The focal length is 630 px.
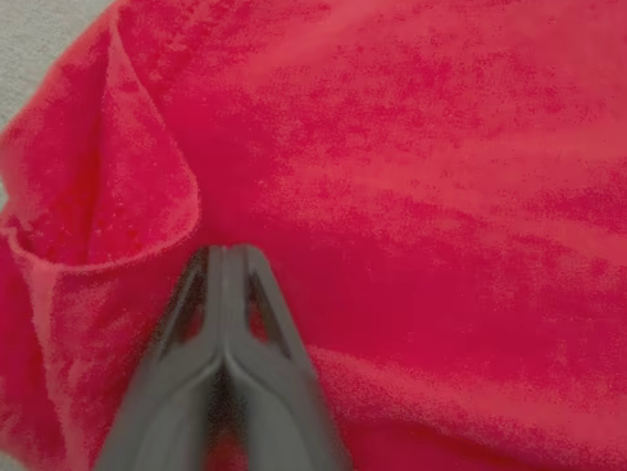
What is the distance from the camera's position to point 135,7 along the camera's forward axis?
0.125m

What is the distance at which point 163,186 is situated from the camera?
0.107 metres

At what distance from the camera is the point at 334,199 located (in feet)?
0.351

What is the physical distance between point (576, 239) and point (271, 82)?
0.059 m

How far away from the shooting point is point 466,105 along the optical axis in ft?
0.351

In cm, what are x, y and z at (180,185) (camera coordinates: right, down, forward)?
(-2.3, -0.9, 10.6)

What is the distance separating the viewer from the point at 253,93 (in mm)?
119

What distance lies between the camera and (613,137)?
10.0 cm

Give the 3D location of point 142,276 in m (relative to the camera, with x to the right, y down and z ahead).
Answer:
(-0.026, 0.006, 0.093)

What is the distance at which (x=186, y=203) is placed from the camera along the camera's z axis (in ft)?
0.339

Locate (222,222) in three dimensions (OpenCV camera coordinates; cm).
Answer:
(-1.6, -0.2, 11.2)

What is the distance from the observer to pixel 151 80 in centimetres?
12.2

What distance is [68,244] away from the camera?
0.350 ft
